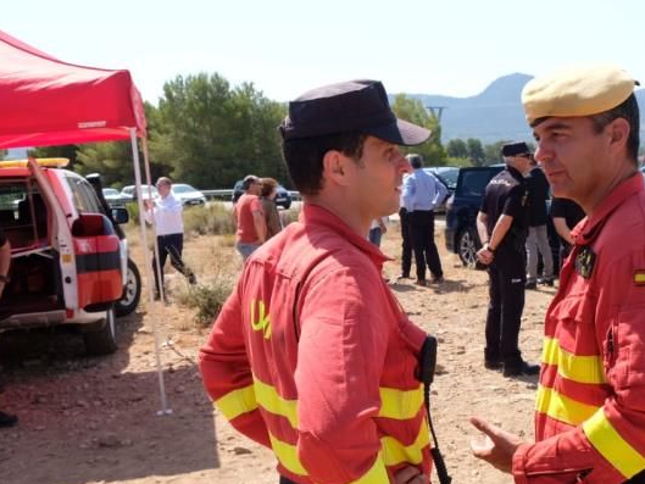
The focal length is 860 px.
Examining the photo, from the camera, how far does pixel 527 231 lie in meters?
6.66

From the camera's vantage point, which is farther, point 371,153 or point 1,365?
point 1,365

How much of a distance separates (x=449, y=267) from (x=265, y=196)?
5269 millimetres

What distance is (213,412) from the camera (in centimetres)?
661

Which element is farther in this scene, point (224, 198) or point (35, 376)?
point (224, 198)

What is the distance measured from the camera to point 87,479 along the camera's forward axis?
5.41 metres

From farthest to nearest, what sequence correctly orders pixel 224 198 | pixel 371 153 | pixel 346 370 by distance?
pixel 224 198
pixel 371 153
pixel 346 370

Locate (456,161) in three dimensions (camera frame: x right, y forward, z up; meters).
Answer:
(11.90, 75.66, 7.14)

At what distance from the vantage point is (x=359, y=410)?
1.46 metres

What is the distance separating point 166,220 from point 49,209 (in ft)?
14.8

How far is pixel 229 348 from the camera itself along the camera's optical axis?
2155 millimetres

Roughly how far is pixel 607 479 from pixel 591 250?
50cm

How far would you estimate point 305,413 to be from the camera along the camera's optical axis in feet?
4.89

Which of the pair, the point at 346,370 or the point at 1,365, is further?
the point at 1,365

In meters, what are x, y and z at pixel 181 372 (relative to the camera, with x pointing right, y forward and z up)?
(-1.27, 7.97, -1.19)

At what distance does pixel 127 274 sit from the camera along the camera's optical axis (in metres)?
11.1

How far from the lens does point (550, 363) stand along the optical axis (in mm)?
2010

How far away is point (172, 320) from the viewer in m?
10.7

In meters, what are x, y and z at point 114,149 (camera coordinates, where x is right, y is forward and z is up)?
(-14.39, 62.43, 6.43)

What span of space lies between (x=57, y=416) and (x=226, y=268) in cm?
740

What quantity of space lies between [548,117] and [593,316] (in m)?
0.46

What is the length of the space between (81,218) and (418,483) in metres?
6.71

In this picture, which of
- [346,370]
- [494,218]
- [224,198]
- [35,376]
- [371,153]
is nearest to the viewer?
[346,370]
